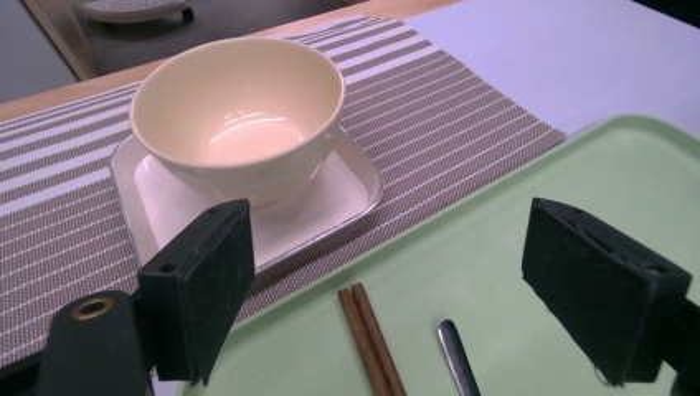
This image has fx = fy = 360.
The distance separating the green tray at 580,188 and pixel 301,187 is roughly 19.2 centimeters.
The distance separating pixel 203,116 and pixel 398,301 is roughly 17.8 centimeters.
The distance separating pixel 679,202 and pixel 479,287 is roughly 16.2 centimeters.
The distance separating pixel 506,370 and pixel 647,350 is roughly 13.0 centimeters.
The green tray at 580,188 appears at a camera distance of 24.8 centimeters.
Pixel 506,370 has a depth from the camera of 17.7 centimeters.
